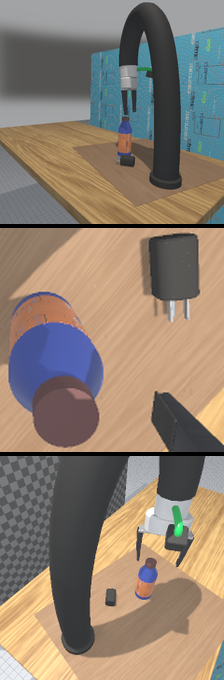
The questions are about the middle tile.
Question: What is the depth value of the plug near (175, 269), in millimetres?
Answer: 292 millimetres

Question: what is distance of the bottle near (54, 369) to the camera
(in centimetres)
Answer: 18.8 centimetres

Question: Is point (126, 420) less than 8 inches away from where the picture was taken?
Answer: no

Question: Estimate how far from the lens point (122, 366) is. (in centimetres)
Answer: 34.4 centimetres

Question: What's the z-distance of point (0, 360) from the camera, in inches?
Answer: 12.5 inches

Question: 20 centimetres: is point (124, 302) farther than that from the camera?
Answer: yes

